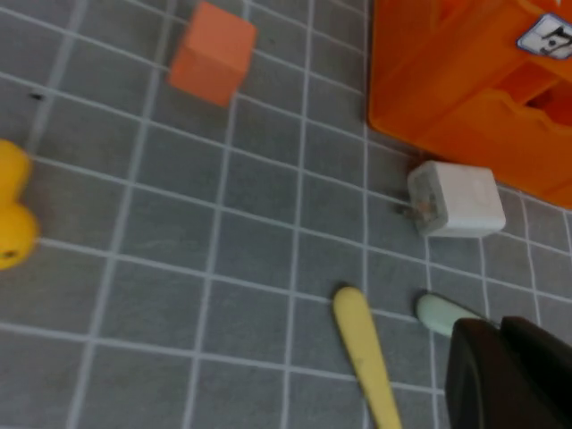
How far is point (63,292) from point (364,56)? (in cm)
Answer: The vector from point (63,292) to point (364,56) has a length of 28.3 cm.
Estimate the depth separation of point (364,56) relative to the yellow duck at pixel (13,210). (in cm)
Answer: The distance from the camera to point (364,56) exceeds that to the yellow duck at pixel (13,210) by 19.2 cm.
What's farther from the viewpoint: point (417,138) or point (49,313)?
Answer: Of the pair point (417,138) and point (49,313), the one farther out is point (417,138).
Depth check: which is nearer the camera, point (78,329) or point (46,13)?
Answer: Looking at point (78,329) and point (46,13), the camera sits closer to point (78,329).
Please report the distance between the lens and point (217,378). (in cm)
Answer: In camera coordinates, point (217,378) has a depth of 26.3 cm.
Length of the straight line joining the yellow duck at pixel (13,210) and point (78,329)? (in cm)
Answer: The direct distance between the yellow duck at pixel (13,210) and point (78,329) works out to 5.9 cm.
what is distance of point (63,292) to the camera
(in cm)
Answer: Point (63,292) appears at a camera distance of 24.6 cm.
